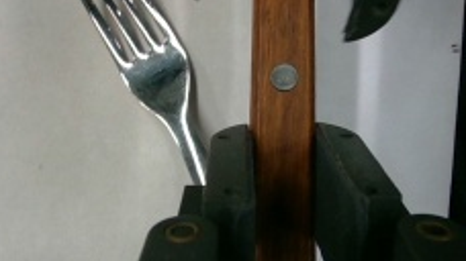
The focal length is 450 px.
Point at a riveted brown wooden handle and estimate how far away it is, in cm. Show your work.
Location: (283, 51)
Edges: (252, 128), (313, 128)
Size in pixels = 313 - 252 = 61 px
True size: about 1.2 cm
Depth = focal length * true size / size in pixels = 450 * 1.2 / 61 = 8.9 cm
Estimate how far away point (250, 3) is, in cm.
15.4
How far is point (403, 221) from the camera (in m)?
0.068
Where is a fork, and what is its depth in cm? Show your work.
Location: (142, 41)
Edges: (118, 73), (175, 37)
Size in pixels = sqrt((175 - 118)^2 + (73 - 37)^2) = 67 px
True size: about 2.4 cm
Depth = focal length * true size / size in pixels = 450 * 2.4 / 67 = 16.1 cm
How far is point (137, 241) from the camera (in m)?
0.157
